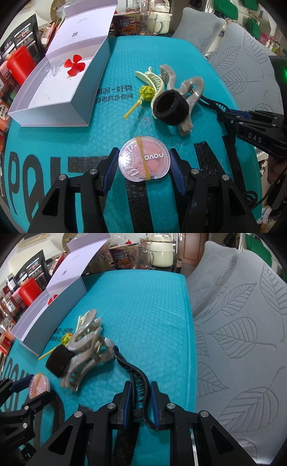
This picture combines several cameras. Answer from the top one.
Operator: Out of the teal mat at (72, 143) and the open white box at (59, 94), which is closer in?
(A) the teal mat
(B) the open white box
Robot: (A)
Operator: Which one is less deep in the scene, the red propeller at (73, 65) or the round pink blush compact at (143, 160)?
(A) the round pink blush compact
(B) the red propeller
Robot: (A)
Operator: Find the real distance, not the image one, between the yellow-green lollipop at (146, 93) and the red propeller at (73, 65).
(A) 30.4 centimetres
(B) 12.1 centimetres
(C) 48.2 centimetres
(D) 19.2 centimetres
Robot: (D)
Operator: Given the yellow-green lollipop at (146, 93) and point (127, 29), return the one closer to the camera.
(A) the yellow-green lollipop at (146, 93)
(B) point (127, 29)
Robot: (A)
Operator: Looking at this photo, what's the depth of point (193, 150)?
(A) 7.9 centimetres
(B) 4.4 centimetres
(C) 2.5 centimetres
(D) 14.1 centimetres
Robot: (D)
